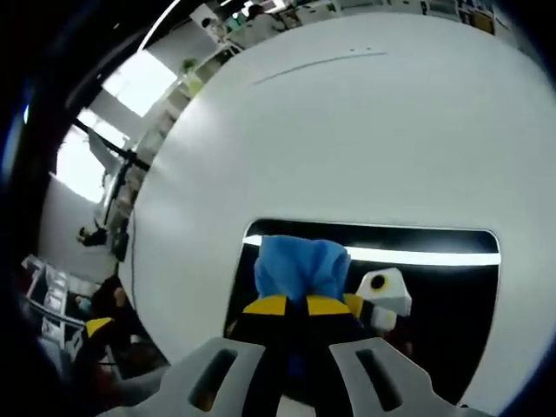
Out of pixel column 251, row 294 and pixel column 228, row 206, closest to the camera is pixel column 251, row 294.
In this image, the depth of pixel column 221, row 92 is roughly 44.0 cm.
The z-distance from the camera to pixel column 234, row 154 is 25.2 cm.
Measured from the camera, pixel column 144, row 293 is 26.4 cm away.
The vector from pixel column 328, row 262 to pixel column 234, row 154 has a length of 21.3 cm.
The difference in camera distance, pixel column 158, row 98 minus pixel column 328, row 262, is 291.6 cm.
